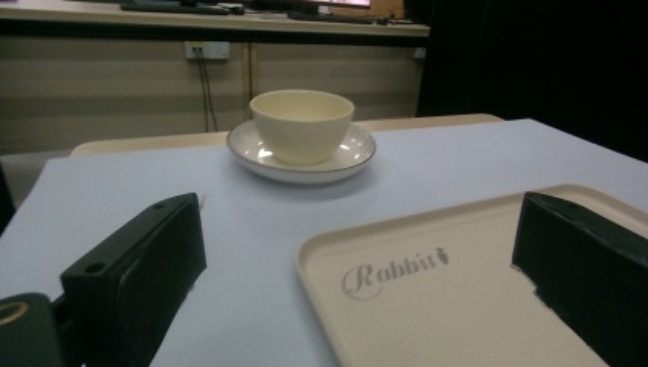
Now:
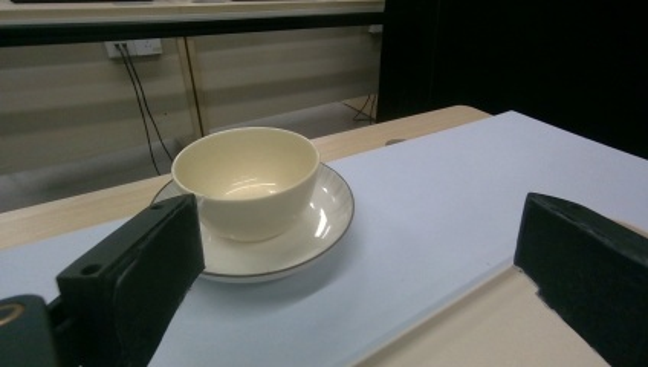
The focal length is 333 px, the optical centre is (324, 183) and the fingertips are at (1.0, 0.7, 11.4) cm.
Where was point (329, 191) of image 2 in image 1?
[357, 140]
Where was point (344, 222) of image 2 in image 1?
[365, 156]
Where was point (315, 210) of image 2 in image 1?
[343, 149]
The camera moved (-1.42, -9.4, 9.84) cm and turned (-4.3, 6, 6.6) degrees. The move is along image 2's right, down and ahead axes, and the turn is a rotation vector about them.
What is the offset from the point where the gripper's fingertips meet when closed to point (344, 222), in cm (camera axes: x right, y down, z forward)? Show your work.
Same point in image 1: (365, 156)
Lens distortion: small
With the camera's turn undone = (365, 156) rotated by (4.3, -6, -6.6) degrees = (325, 128)
Disparity in y = 128 - 222 = -94 px
Pixels from centre = 128 - 183 = -55 px
Depth = (focal length * move down - pixels from centre * move ahead) / disparity = (333 * (-9.4) - (-55) * 9.84) / (-94) = (-3130.2 - (-541.2)) / (-94) = -2589 / (-94) = 27.5 cm
Right of the camera = (x - centre x) * depth / focal length = (344 - 324) * 27.5 / 333 = 1.7 cm
Down from the camera = (y - centre y) * depth / focal length = (222 - 183) * 27.5 / 333 = 3.2 cm
From the fingertips = (right, down, depth) - fingertips = (1.7, 3.2, 27.5) - (1.0, 0.7, 11.4) = (0.7, 2.5, 16.1) cm
Is that point where the fingertips would close? no
